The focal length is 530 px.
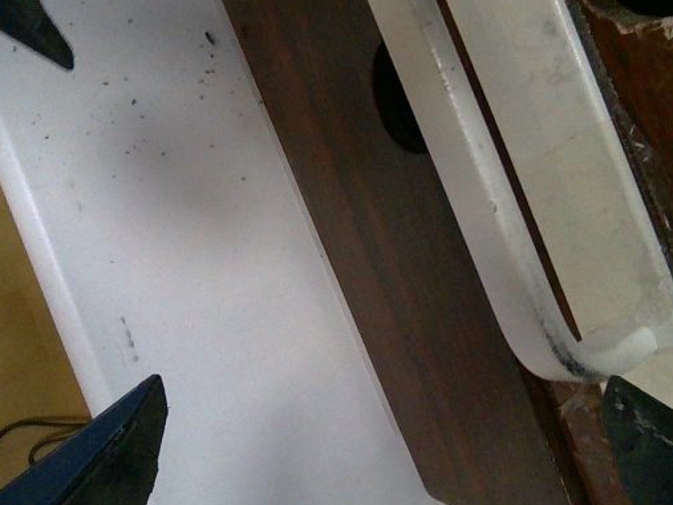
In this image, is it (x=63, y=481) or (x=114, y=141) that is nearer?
(x=63, y=481)

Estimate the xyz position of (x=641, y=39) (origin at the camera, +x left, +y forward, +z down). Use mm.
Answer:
(-64, 112, -45)

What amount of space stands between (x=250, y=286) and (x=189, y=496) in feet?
0.326

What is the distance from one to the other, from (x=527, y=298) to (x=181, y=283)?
0.577ft

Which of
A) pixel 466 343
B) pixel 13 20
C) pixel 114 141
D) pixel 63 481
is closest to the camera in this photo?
pixel 63 481

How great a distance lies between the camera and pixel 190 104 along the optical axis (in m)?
0.265

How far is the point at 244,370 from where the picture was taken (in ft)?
0.823

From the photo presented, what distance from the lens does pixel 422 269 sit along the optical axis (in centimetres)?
19.8

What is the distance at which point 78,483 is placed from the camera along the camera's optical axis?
0.069m

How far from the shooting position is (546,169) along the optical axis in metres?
0.129

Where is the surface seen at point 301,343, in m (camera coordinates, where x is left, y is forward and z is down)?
(0.017, 0.265, 0.046)

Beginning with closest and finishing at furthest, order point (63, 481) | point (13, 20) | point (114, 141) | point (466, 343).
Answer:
point (63, 481)
point (13, 20)
point (466, 343)
point (114, 141)

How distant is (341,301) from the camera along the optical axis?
278 mm

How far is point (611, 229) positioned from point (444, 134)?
0.045 m

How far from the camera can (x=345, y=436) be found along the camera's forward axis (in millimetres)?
265

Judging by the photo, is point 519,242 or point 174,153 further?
point 174,153

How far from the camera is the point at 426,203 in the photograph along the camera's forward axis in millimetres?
182

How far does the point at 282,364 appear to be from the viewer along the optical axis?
25.9 cm

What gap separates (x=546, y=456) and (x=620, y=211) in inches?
3.67

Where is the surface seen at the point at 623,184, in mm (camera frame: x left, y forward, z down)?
(-64, 119, -15)

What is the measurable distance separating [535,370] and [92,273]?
0.629ft

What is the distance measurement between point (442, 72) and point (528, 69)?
2.8 cm
